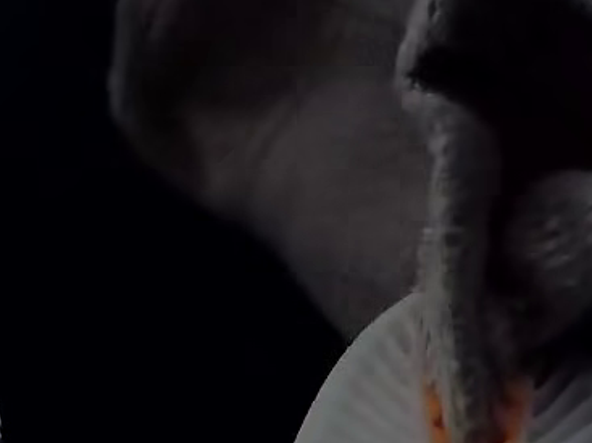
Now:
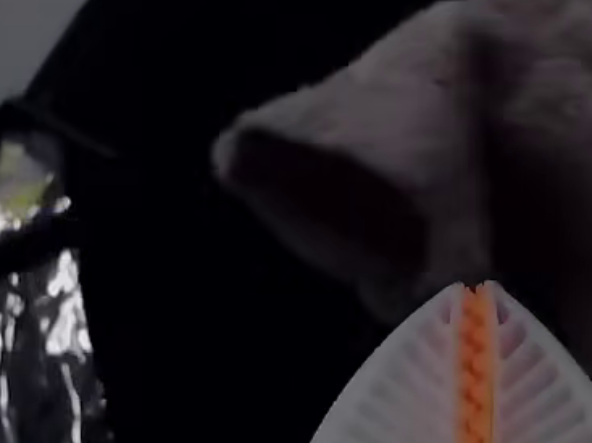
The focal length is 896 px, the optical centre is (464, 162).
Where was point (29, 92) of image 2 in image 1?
out of view
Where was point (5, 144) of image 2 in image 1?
out of view
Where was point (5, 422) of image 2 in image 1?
out of view
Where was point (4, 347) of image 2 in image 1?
out of view
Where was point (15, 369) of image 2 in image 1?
out of view
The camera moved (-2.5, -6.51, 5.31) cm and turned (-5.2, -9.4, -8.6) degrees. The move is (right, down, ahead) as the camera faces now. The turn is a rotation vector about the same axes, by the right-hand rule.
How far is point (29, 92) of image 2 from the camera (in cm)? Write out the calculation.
Match in image 1: out of view, so can't triangulate
Estimated depth: about 43.0 cm
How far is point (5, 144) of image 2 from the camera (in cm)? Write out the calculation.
Match in image 1: out of view, so can't triangulate
Estimated depth: about 41.0 cm
